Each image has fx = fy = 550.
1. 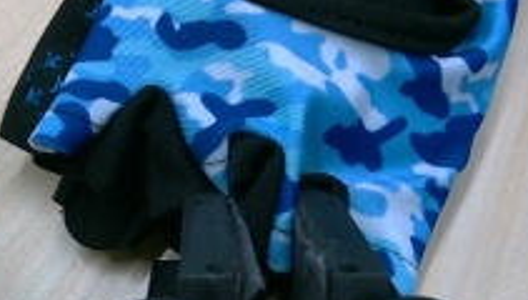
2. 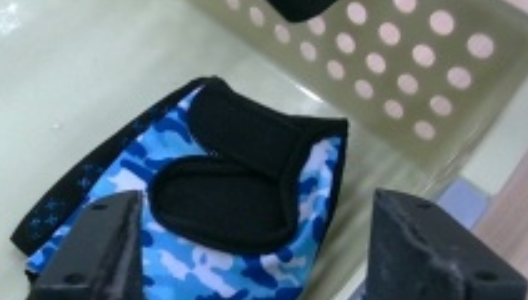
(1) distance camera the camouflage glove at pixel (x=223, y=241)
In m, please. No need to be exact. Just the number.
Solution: 0.19
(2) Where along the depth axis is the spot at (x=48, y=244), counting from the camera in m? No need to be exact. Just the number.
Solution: 0.20
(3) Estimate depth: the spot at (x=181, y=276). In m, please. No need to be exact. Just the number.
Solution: 0.18
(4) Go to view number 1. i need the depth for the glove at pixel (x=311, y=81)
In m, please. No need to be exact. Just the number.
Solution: 0.09
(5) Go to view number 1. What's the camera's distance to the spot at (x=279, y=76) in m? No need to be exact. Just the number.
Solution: 0.09
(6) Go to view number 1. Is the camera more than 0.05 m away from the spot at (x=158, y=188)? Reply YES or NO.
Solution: YES.
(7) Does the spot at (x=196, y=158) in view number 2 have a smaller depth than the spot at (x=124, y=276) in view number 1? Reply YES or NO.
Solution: NO.
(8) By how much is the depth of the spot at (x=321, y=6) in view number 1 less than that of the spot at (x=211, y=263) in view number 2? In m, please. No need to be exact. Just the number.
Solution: 0.08
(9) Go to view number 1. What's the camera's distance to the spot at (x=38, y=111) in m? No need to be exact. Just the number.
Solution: 0.10
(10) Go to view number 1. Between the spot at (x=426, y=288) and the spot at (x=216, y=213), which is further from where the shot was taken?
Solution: spot at (x=426, y=288)
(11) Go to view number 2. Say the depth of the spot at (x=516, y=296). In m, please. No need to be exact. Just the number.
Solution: 0.07
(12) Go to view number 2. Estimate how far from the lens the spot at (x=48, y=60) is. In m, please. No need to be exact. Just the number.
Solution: 0.26
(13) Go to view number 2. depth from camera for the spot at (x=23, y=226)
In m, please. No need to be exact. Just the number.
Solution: 0.20
